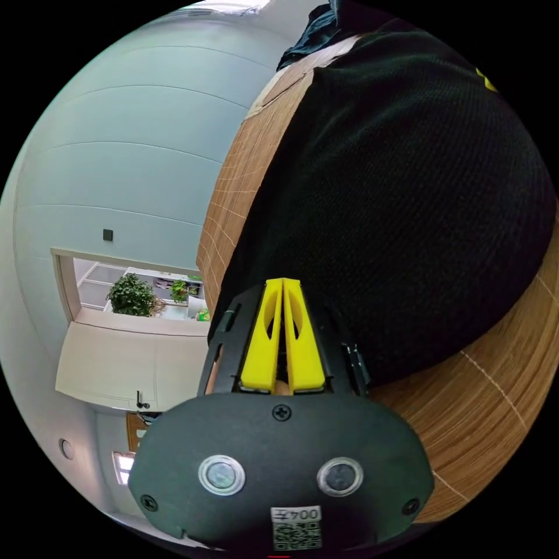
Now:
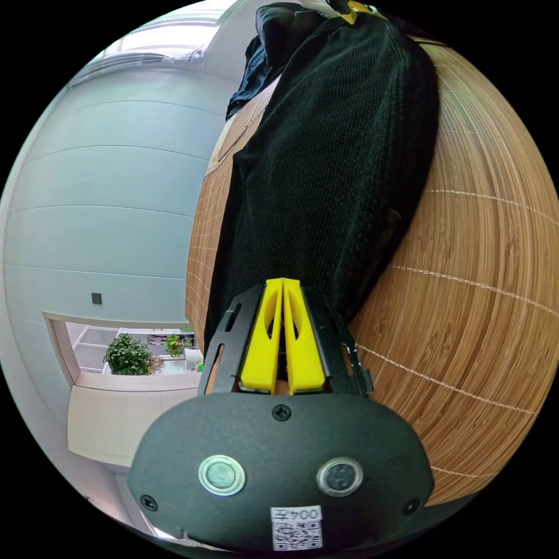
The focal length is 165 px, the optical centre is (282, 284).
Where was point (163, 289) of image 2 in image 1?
[178, 232]
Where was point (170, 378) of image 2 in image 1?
[169, 323]
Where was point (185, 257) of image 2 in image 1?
[206, 202]
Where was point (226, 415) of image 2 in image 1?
on the gripper
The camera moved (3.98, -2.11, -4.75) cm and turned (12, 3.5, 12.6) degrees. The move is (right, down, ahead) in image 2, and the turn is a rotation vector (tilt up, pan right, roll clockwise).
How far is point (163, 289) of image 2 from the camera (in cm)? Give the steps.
Same point in image 1: (178, 232)
Lens distortion: too large to triangulate
Depth by eye ≈ 132.0 cm
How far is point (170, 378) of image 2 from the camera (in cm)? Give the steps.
Same point in image 1: (169, 323)
Lens distortion: too large to triangulate
Depth by eye ≈ 178.7 cm
